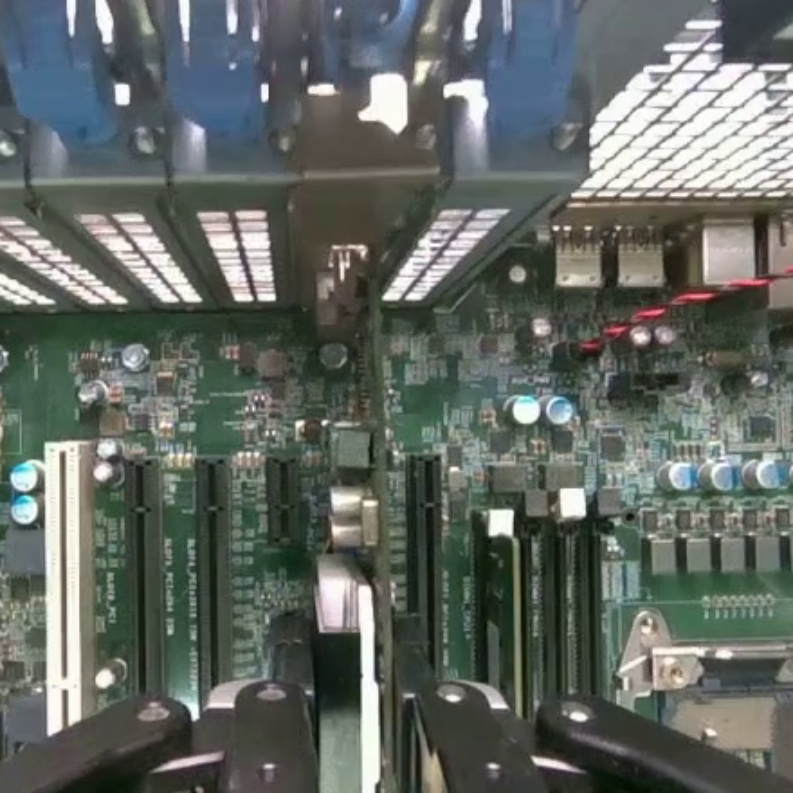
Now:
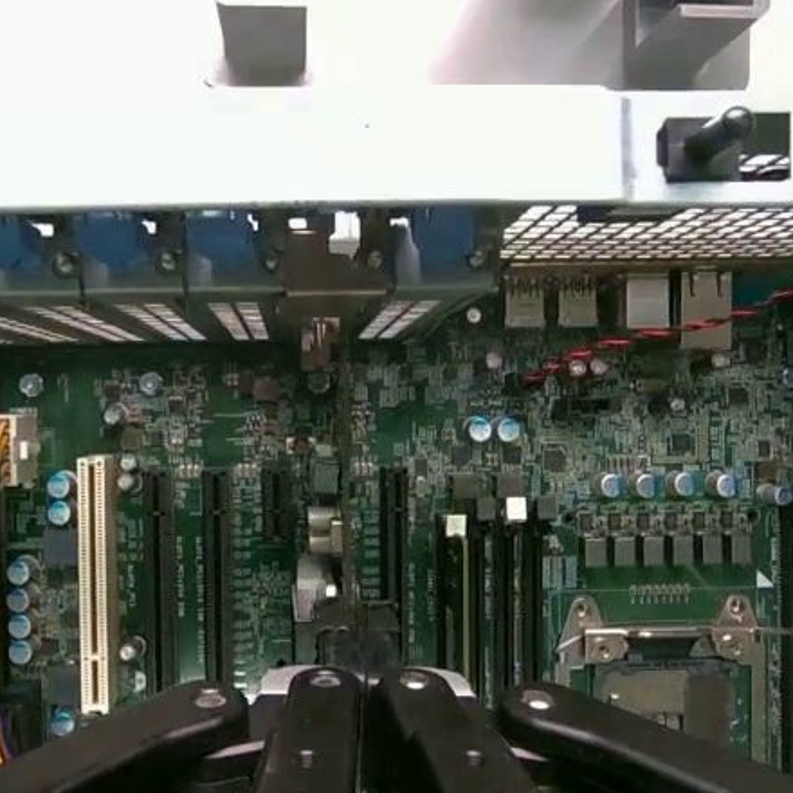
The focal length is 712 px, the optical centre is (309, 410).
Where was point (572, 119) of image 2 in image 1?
out of view
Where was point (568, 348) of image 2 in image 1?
[631, 312]
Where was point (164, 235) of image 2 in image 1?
[141, 106]
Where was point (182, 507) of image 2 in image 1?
[172, 503]
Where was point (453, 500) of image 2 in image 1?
[493, 495]
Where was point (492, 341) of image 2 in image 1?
[538, 307]
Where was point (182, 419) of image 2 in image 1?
[172, 399]
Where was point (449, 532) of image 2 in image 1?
[492, 531]
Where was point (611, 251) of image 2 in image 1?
[693, 184]
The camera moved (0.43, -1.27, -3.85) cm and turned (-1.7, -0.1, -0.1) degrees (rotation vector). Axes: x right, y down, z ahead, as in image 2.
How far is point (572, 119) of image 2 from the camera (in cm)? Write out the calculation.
In image 1: out of view, so can't triangulate
Depth ≈ 10.0 cm
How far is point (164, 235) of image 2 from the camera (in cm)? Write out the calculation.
In image 1: (141, 106)
Lens distortion: small
Without the rotation = (141, 106) rotated by (1.7, 0.1, 0.1) degrees = (141, 81)
Shift in y = 81 - 235 = -154 px
Pixels from centre = 81 - 410 = -329 px
Depth = (focal length · move down - pixels from centre · move ahead) / shift = (712 · (-1.27) - (-329) · (-3.85)) / (-154) = (-904.24 - 1266.65) / (-154) = -2170.89 / (-154) = 14.1 cm
